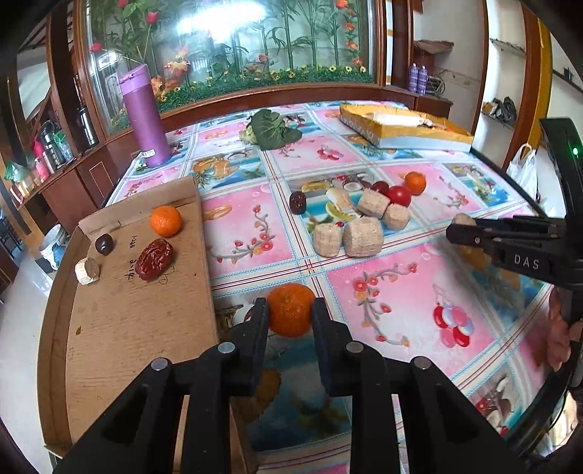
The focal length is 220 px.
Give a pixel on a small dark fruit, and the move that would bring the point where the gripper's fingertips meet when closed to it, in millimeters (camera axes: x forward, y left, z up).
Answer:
(104, 243), offset (77, 231, 37)

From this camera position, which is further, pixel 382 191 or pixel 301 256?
pixel 382 191

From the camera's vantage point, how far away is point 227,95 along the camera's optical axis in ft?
3.259

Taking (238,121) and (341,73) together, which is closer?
(238,121)

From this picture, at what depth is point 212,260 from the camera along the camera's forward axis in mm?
208

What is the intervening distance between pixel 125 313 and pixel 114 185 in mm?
323

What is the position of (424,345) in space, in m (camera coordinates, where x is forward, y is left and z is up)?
(0.136, -0.102, -0.076)

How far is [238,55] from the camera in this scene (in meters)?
0.904

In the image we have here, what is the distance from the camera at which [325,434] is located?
0.103 meters

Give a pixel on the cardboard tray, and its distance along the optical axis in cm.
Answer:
[120,328], 15.2 cm

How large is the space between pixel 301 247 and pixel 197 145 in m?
0.375

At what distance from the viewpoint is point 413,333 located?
5.70 inches

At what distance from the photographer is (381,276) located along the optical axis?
0.601 feet

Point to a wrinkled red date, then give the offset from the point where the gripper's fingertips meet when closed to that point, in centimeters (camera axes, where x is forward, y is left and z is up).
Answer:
(154,254), offset (5.1, 12.7, 2.6)

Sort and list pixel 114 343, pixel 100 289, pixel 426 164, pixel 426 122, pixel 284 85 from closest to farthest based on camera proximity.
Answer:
pixel 114 343
pixel 100 289
pixel 426 164
pixel 426 122
pixel 284 85

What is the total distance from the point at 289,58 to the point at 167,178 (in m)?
1.199

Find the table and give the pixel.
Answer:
(383, 299)

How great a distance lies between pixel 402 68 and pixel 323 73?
64.1 cm

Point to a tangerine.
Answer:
(290, 309)

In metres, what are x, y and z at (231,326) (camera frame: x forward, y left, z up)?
(0.161, 0.046, -0.063)

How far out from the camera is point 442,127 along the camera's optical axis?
0.421 m

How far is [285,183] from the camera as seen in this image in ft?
0.934
